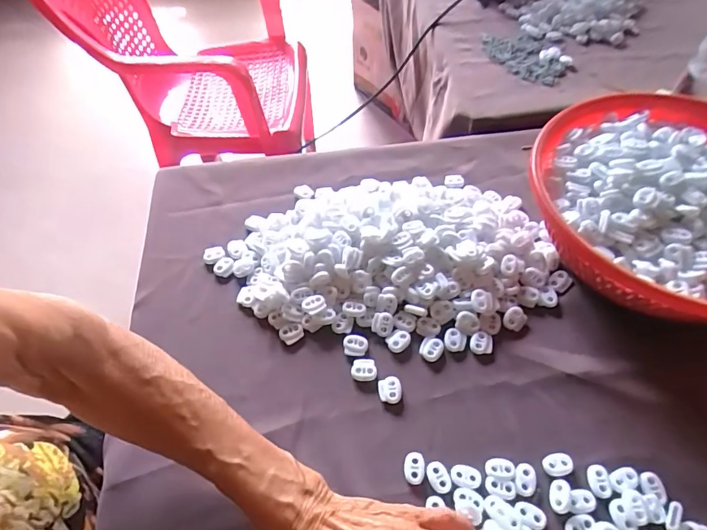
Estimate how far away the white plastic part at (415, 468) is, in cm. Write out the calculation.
Edges: (414, 451), (414, 485)
Actual size ≈ 2.6 cm
Size in pixels = 485 − 451 = 34 px
Focal length ≈ 450 px
Distance from the camera = focal length × actual size / size in pixels = 450 × 2.6 / 34 = 34.4 cm
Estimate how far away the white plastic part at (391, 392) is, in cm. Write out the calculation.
Edges: (390, 376), (390, 404)
Actual size ≈ 2.5 cm
Size in pixels = 404 − 376 = 28 px
Distance from the camera = focal length × actual size / size in pixels = 450 × 2.5 / 28 = 40.2 cm
